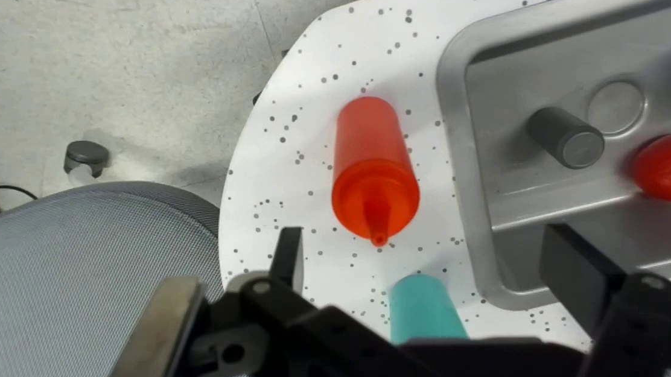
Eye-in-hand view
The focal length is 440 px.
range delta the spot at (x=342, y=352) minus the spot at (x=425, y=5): -5.4 in.
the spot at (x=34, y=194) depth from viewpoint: 34.7 in.
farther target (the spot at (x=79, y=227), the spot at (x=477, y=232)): The spot at (x=79, y=227).
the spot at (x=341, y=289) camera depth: 11.2 in.
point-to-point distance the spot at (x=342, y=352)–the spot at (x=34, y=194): 39.1 in.
